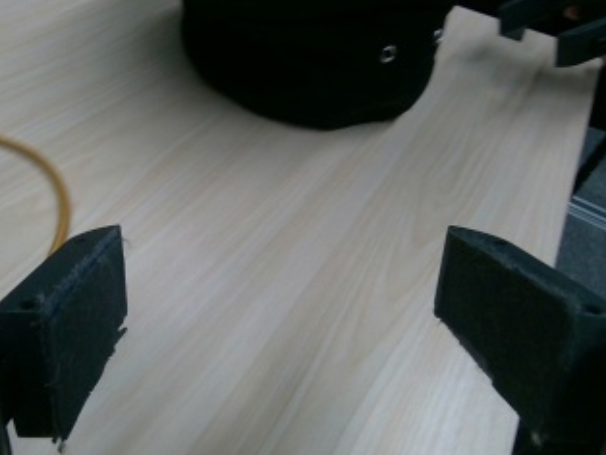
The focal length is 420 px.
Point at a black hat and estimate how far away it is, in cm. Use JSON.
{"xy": [321, 60], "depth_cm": 25.3}
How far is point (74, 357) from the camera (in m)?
0.072
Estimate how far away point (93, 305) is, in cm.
8.0
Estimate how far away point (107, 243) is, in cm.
8.8
